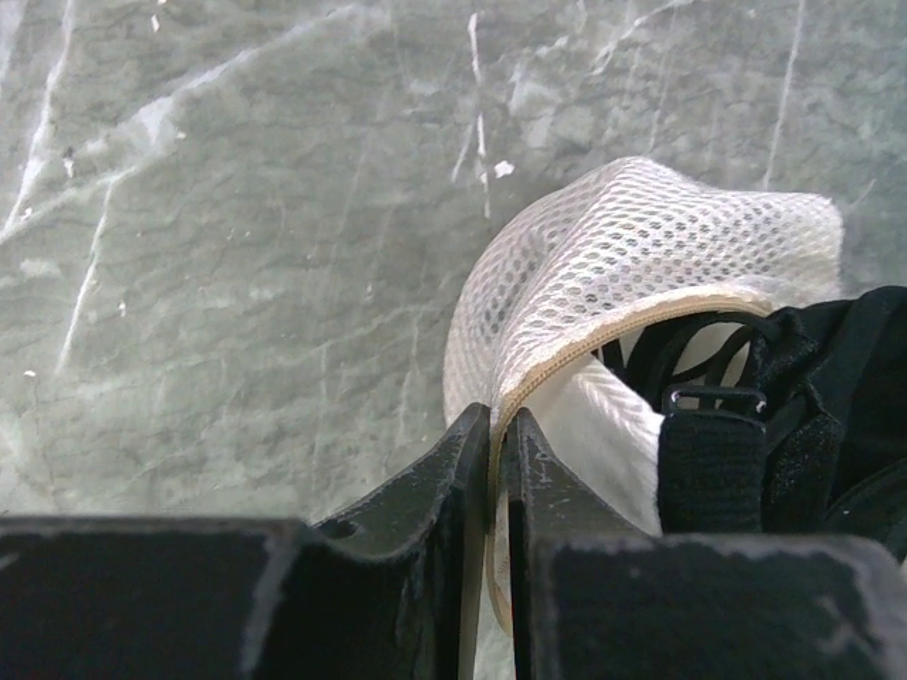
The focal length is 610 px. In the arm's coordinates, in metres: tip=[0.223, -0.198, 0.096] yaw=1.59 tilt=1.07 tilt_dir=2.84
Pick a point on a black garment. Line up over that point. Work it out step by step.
Black garment: pixel (865, 459)
Spot straight below the gripper: (393, 409)
Error right in the image ≈ 0.091 m
Error up in the image ≈ -0.012 m
Image right, in the arm's axes = (cos(yaw), sin(yaw)) = (cos(1.59), sin(1.59)) = (-0.019, 1.000)
Image up, in the arm's axes = (-sin(yaw), cos(yaw)) = (-1.000, -0.019)
Move = error right × image right + error up × image up = 0.091 × (-0.019, 1.000) + (-0.012) × (-1.000, -0.019) = (0.010, 0.091) m
New position = tip + move = (0.223, -0.198) + (0.010, 0.091) = (0.233, -0.107) m
Distance to move = √(0.010² + 0.091²) = 0.092 m
Lined up before the move (within 0.02 m)? 0.092 ≥ 0.02, so no
